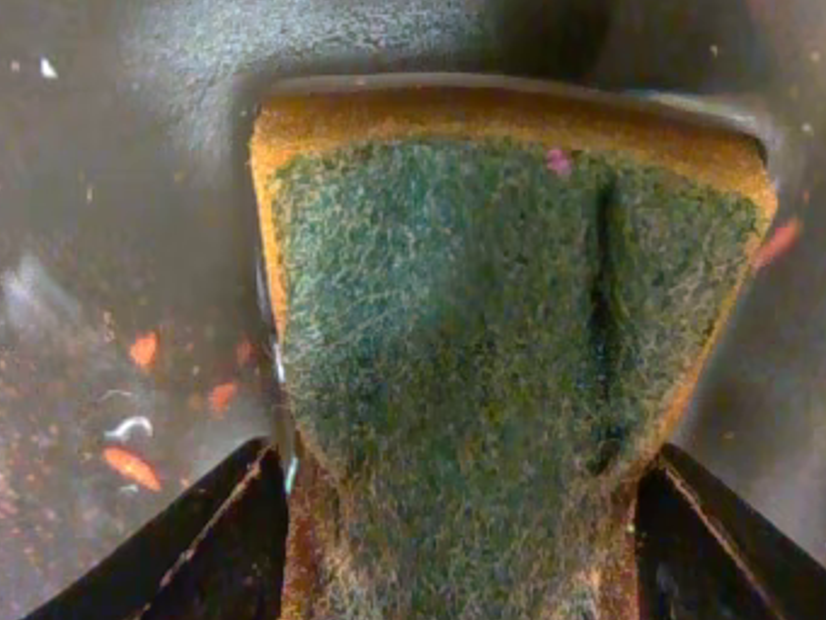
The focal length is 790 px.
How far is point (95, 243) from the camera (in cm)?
10.1
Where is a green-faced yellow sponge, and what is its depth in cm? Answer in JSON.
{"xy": [517, 224], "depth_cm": 7.8}
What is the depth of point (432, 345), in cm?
8.0
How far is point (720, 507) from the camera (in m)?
0.07
